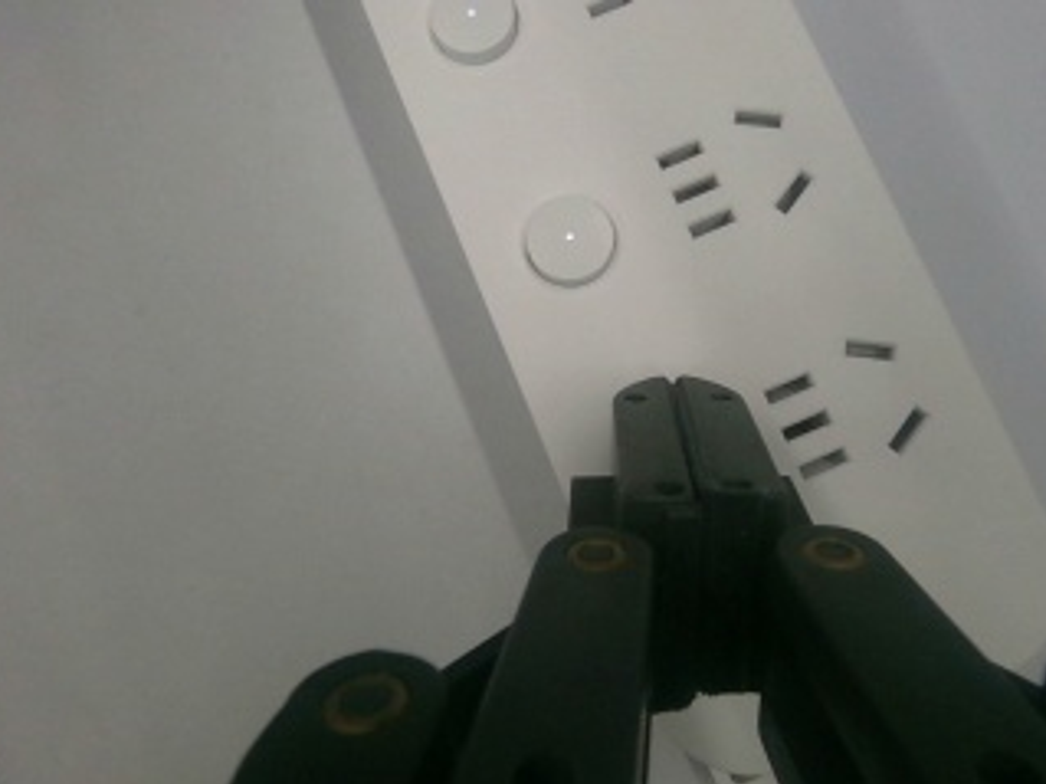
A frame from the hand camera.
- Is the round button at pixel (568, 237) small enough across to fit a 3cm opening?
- yep
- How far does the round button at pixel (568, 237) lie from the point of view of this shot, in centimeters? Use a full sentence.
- In this image, the depth of the round button at pixel (568, 237) is roughly 12cm.
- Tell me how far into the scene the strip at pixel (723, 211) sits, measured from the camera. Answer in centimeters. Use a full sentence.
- Measured from the camera, the strip at pixel (723, 211) is 12cm away.
